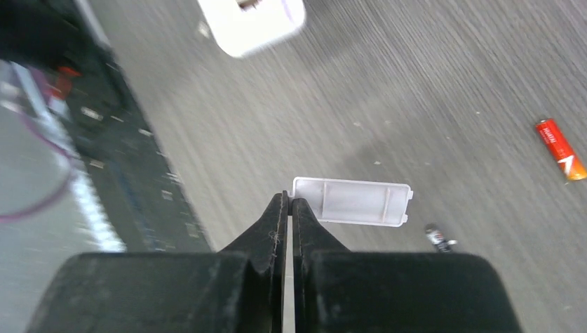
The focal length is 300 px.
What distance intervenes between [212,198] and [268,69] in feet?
0.423

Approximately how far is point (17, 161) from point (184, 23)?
0.280 metres

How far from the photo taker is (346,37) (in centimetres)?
23.9

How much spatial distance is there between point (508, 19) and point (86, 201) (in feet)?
1.391

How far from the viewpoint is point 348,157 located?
0.802 ft

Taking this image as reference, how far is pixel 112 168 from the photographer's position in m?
0.322

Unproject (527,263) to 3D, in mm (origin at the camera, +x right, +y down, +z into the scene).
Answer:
(164, 68, 208)

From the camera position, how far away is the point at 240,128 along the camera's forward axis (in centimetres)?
27.4

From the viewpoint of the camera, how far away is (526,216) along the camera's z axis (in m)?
0.207

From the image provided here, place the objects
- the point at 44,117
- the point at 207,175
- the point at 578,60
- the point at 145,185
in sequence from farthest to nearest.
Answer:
the point at 44,117 > the point at 145,185 > the point at 207,175 > the point at 578,60

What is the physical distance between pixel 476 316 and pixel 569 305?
0.834 feet

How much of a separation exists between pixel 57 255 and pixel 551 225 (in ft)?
1.594

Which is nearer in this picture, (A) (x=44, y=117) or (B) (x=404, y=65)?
(B) (x=404, y=65)

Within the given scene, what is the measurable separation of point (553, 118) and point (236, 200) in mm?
248

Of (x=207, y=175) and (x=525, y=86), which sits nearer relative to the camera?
(x=525, y=86)

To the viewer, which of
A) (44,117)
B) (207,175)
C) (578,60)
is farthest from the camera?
(44,117)

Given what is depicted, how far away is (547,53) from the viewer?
0.198m

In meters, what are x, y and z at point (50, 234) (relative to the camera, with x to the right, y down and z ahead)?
(-0.288, 0.081, 0.359)

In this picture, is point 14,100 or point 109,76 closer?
point 109,76

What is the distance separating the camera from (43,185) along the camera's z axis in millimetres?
358

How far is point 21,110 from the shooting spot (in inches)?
14.23

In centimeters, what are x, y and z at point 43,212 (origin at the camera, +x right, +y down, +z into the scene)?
(-29.9, 5.5, 36.1)

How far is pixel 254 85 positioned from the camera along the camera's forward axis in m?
0.267
